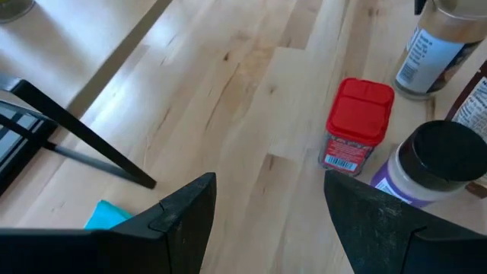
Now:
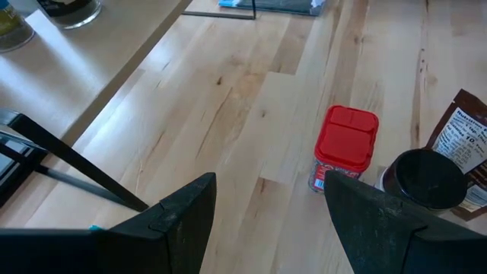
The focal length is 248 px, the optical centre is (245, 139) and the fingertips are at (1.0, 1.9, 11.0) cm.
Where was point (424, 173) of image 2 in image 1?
[444, 145]
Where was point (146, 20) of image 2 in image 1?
out of view
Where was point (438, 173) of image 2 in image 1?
[460, 144]
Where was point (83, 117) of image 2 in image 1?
[87, 89]
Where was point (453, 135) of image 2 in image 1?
[476, 108]
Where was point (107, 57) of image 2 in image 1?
[109, 27]
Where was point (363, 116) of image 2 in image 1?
[378, 89]
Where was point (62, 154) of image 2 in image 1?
[68, 124]
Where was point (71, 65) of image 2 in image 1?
[72, 35]
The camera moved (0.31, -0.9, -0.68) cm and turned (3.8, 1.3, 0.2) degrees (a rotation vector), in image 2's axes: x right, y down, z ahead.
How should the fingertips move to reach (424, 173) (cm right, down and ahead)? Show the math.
Match in image 1: (444, 145)
Lens distortion: small
Without the rotation = (444, 145) rotated by (-3.8, -1.3, -0.2) degrees = (436, 161)
Shift in x = 436 - 424 = 12 px
Pixels from centre = 436 - 245 = 191 px
Depth = (focal length * move right - pixels from centre * move ahead) / shift = (248 * 0.31 - 191 * (-0.68)) / 12 = (76.88 - (-129.88)) / 12 = 206.76 / 12 = 17.2 cm
Right of the camera: about 12.6 cm
Down from the camera: about 2.4 cm
Offset = (right, down, depth) - fingertips = (12.6, 2.4, 17.2) - (1.0, 1.9, 11.0) = (11.6, 0.5, 6.2) cm
If I closed now, would that point be between the fingertips? no
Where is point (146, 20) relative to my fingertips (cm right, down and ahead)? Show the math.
Match in image 1: out of view, so can't triangulate
Depth: about 26.0 cm
Right of the camera: about -10.5 cm
Down from the camera: about -12.7 cm
Offset = (right, down, depth) - fingertips = (-10.5, -12.7, 26.0) - (1.0, 1.9, 11.0) = (-11.5, -14.6, 15.0) cm
If I closed now, would that point be between the fingertips? no
